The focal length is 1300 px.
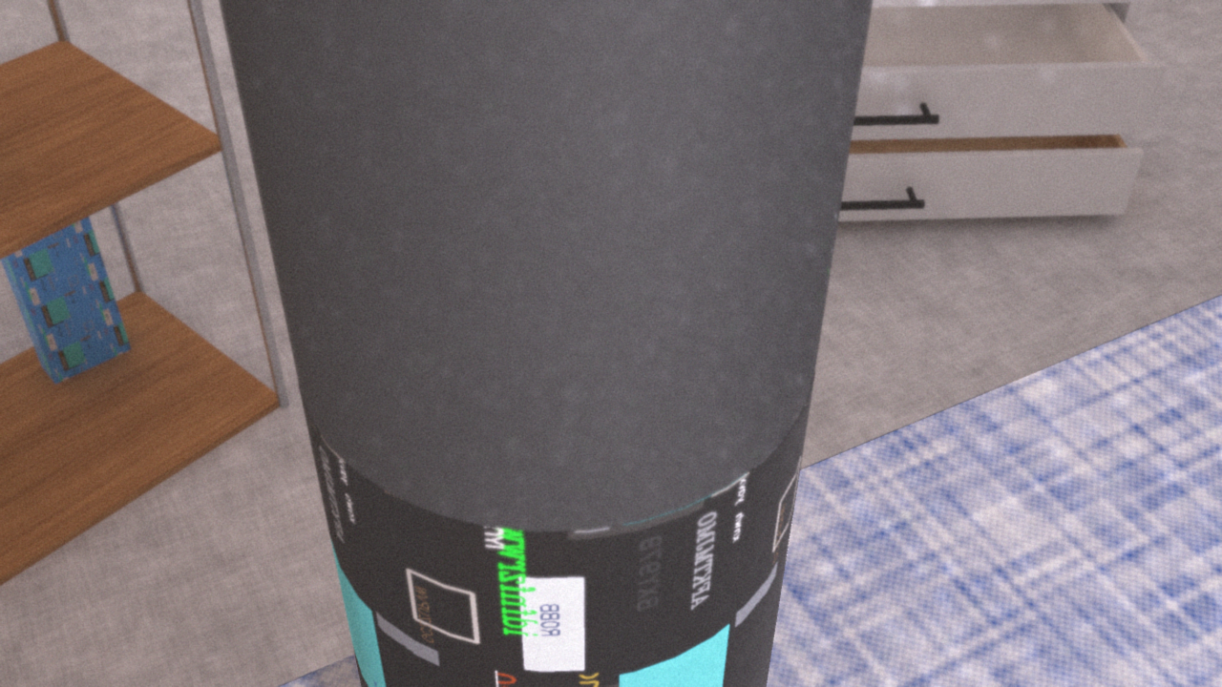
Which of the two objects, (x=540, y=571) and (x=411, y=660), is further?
(x=411, y=660)

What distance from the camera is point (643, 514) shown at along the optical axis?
0.627ft

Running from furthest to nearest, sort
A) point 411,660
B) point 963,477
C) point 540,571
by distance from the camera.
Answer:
point 963,477
point 411,660
point 540,571

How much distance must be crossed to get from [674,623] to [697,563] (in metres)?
0.014

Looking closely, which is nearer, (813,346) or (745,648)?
(813,346)

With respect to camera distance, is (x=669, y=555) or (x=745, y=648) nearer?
(x=669, y=555)

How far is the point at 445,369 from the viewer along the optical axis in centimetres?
17.2

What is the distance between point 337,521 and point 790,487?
7.7cm

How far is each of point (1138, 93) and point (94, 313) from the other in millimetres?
1170

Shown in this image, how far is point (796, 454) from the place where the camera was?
217mm

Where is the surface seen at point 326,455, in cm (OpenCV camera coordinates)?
(-4.5, 1.8, 20.7)

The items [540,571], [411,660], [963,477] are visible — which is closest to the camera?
[540,571]

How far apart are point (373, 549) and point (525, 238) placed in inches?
3.04

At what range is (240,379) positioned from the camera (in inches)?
53.80

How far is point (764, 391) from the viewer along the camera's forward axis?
19.0 centimetres

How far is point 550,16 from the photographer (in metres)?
0.138

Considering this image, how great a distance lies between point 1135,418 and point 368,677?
28.5 cm

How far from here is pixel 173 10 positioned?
78.27 inches

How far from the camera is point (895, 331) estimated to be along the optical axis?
4.749 feet

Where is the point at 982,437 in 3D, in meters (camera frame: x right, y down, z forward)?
(0.120, 0.030, 0.421)

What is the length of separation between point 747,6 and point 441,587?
4.17 inches

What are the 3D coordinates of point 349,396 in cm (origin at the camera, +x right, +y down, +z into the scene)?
(-3.7, 0.8, 18.7)

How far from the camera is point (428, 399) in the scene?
0.579ft
